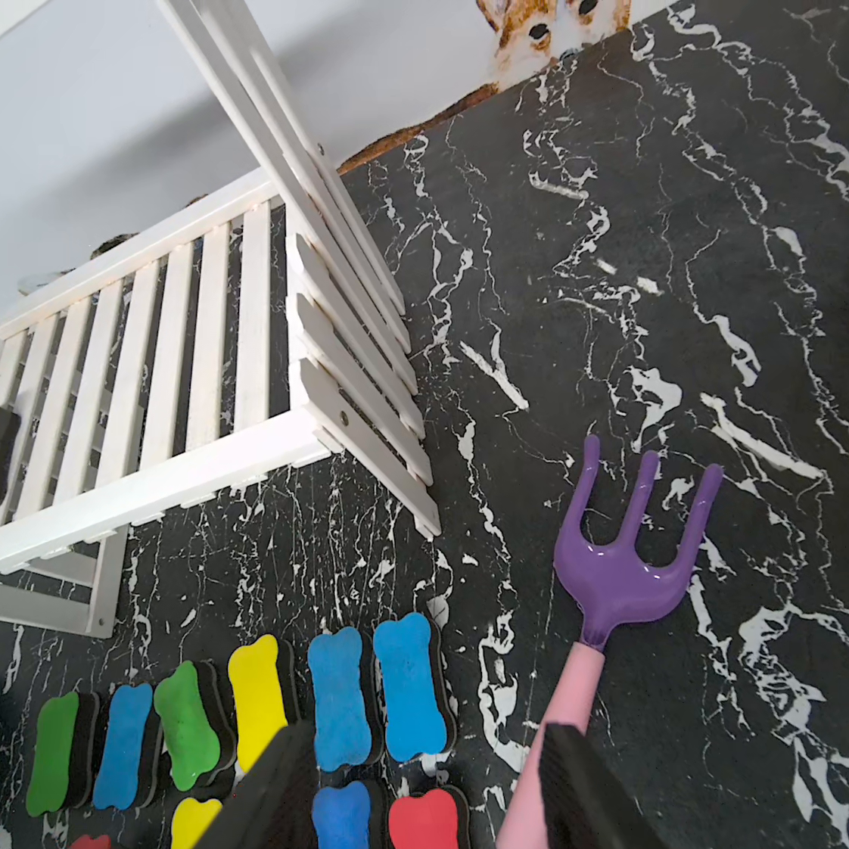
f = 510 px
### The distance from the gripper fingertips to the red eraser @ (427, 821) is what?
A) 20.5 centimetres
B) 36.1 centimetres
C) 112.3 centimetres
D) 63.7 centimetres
A) 20.5 centimetres

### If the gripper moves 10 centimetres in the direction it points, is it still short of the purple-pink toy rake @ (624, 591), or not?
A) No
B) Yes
B) Yes

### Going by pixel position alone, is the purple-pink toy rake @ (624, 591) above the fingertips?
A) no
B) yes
B) yes

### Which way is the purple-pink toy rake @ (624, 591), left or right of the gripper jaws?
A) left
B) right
B) right

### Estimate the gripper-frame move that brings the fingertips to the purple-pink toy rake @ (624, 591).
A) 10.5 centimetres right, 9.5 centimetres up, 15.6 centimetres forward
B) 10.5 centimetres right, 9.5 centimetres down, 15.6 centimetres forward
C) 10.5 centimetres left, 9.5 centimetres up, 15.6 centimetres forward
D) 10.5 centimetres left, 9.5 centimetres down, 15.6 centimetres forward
B) 10.5 centimetres right, 9.5 centimetres down, 15.6 centimetres forward

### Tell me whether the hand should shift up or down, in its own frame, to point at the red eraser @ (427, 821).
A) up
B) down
B) down

